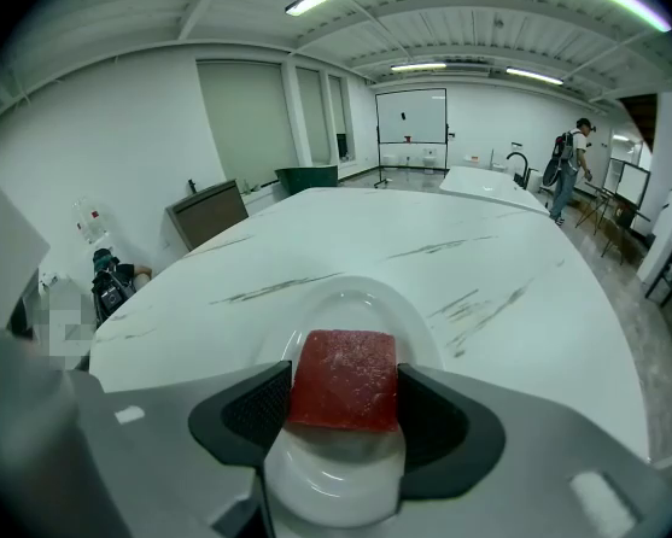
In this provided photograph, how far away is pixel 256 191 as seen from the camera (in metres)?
2.80

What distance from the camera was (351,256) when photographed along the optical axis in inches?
9.74

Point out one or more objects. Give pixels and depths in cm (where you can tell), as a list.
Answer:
- white marble table [471, 252]: 21.3 cm
- white oval plate [354, 302]: 17.2 cm
- person [568, 155]

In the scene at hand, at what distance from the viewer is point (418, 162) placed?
437.1 centimetres

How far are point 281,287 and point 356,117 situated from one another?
5.45 metres

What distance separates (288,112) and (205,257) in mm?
3926

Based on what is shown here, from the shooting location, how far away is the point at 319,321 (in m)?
0.16

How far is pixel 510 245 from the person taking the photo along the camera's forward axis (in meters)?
0.21

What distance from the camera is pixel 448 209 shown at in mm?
333

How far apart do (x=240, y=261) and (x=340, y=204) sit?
257 mm

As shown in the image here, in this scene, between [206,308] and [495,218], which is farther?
[495,218]

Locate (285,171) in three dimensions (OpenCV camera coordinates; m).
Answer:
(-0.813, -1.539, 2.679)

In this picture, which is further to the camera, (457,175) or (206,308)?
(457,175)

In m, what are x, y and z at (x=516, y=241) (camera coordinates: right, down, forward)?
(0.290, -0.047, 0.214)

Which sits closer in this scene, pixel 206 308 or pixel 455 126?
pixel 206 308

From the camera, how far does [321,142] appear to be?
3705 millimetres

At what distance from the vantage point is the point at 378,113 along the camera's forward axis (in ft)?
8.90

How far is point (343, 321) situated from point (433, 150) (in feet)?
18.41
